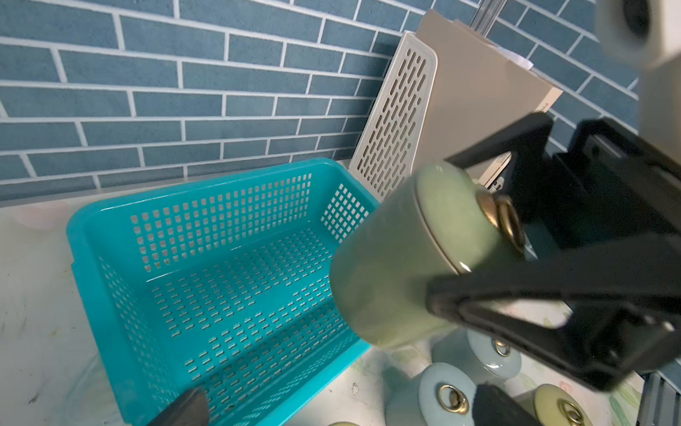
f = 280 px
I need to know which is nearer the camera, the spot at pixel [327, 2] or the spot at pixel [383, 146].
the spot at pixel [327, 2]

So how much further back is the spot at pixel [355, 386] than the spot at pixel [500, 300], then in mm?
about 246 millimetres

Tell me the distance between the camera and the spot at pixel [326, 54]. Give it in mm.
about 518 millimetres

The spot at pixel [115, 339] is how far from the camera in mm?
about 213 millimetres

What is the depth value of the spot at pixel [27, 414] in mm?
about 244 millimetres

